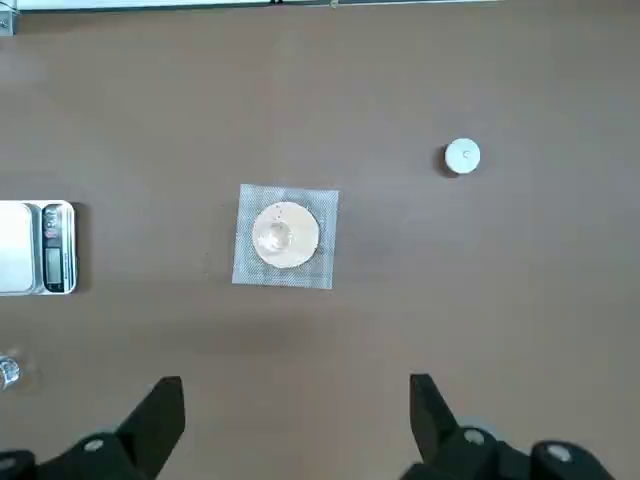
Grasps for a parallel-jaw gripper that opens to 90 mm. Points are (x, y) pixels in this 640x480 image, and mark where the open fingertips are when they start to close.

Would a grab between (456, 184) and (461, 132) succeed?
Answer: Yes

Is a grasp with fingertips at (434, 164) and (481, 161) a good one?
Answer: Yes

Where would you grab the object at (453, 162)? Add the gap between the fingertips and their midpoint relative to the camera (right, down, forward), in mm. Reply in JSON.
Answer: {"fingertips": [[446, 138], [469, 178]], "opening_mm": 71, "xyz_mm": [210, -127, 591]}

